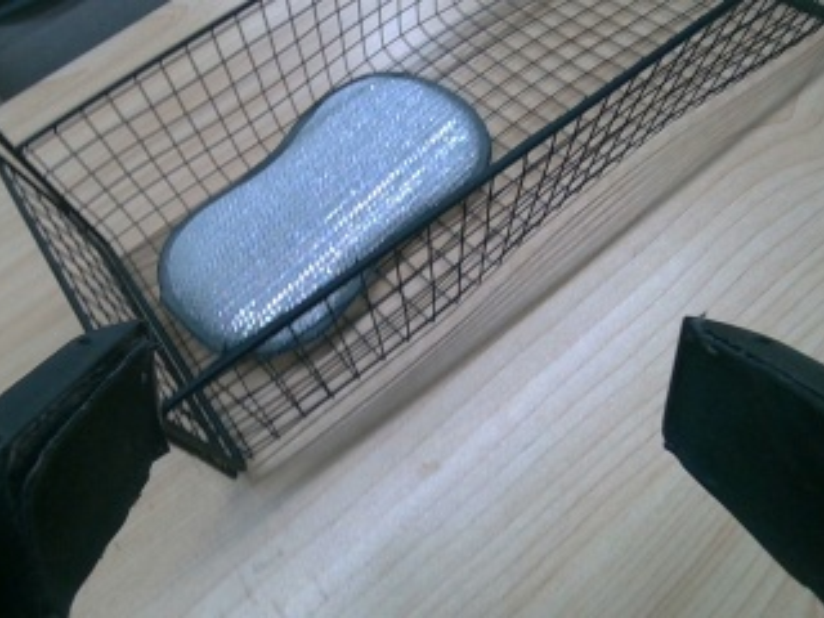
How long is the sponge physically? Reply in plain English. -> Physically, the sponge is about 167mm in length.
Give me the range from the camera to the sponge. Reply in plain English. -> Looking through the camera, the sponge is about 249mm away.
